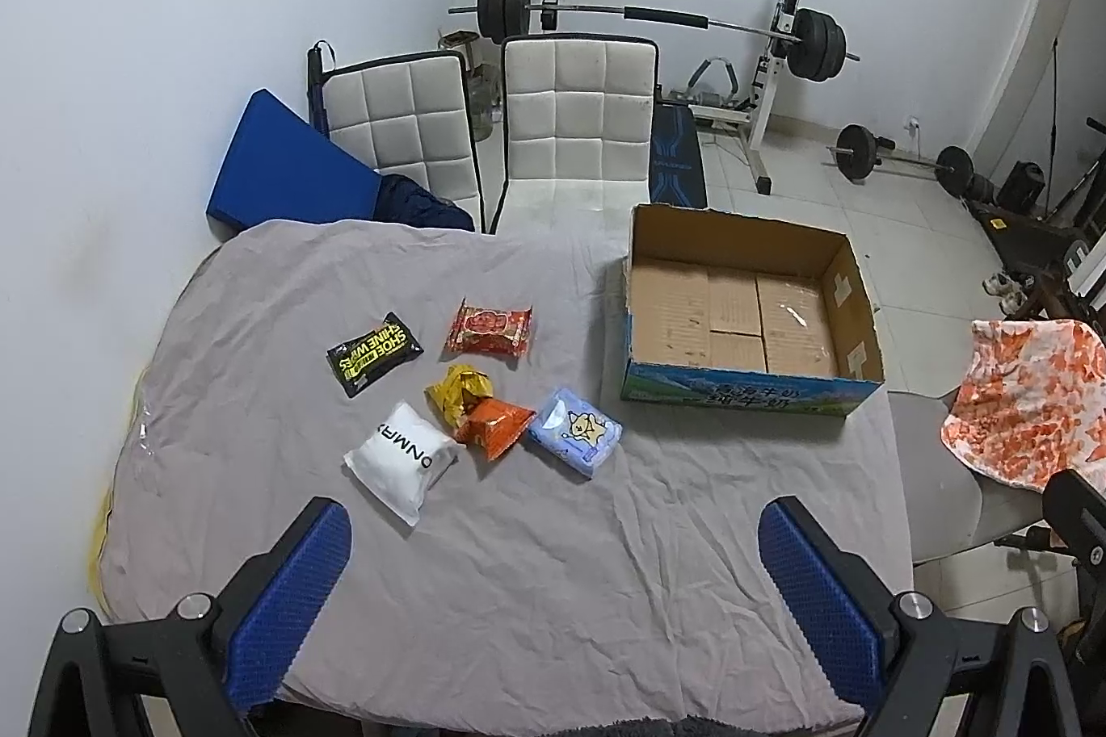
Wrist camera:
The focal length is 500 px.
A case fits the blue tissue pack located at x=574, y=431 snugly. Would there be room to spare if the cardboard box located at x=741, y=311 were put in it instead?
No
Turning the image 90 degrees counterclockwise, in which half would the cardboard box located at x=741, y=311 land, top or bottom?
Top
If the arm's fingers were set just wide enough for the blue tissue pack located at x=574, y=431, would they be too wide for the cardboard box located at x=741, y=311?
No
